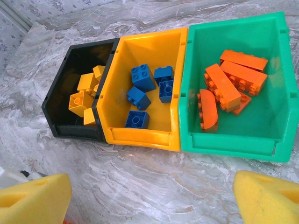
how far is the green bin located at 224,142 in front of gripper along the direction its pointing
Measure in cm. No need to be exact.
11 centimeters

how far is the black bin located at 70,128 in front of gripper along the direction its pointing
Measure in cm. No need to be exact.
21 centimeters

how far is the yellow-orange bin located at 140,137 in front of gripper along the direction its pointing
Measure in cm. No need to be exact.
15 centimeters

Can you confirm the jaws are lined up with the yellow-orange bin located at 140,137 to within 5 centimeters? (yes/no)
No

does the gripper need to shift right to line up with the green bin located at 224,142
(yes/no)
Yes

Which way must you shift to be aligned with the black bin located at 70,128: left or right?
Left

